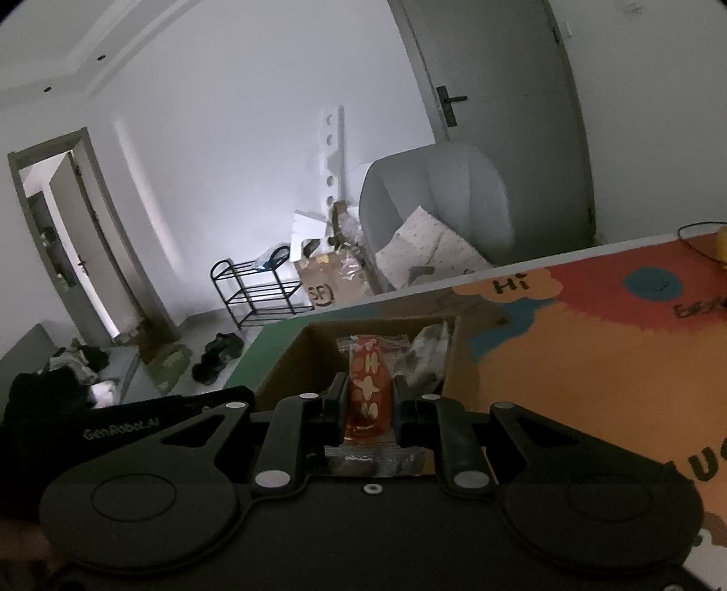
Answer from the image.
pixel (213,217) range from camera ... 2.15 m
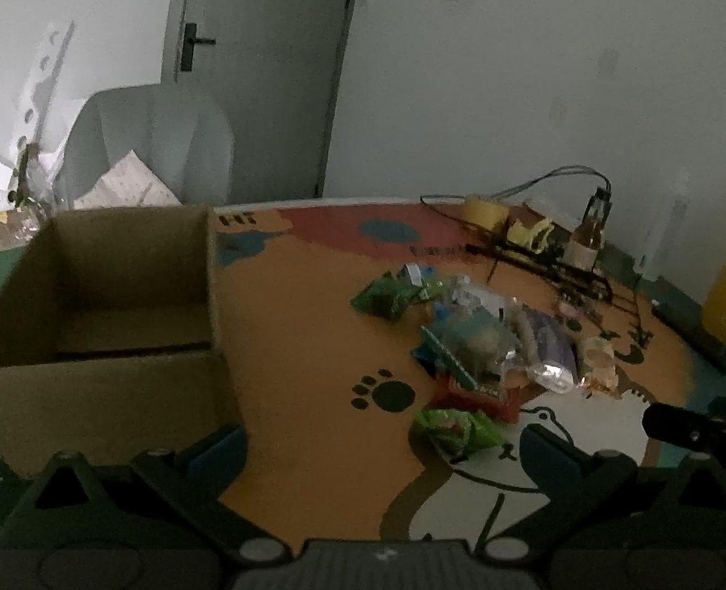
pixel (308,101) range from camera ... 1.97 m
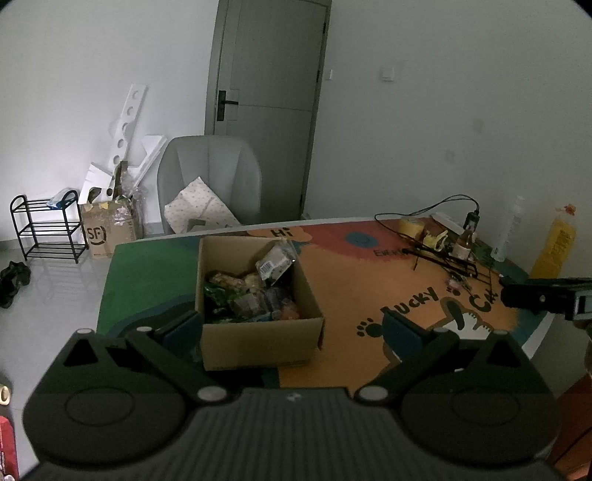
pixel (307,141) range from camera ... 2.19 m
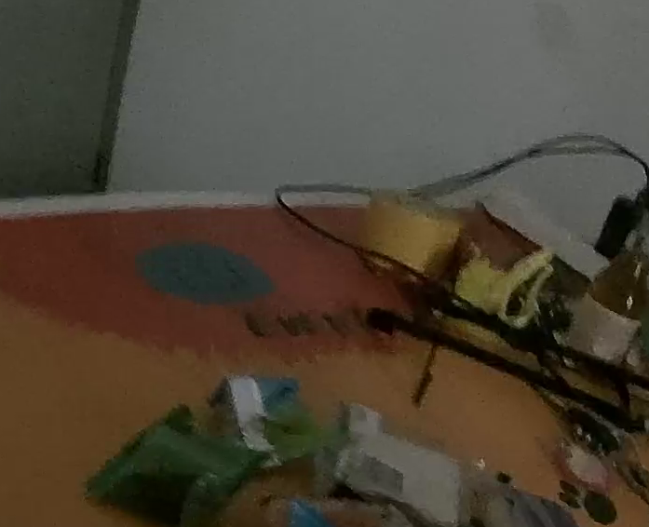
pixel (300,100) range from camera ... 1.34 m
